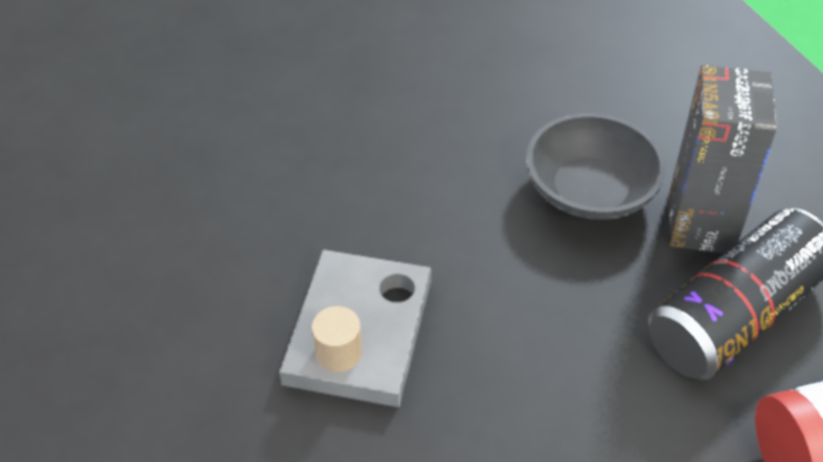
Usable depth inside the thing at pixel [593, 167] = 25 mm
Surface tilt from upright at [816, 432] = 75 deg
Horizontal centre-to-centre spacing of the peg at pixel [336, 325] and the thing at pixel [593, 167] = 237 mm
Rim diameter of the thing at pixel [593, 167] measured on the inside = 92 mm
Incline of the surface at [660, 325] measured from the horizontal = 90 deg
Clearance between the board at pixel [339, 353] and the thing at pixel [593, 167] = 99 mm
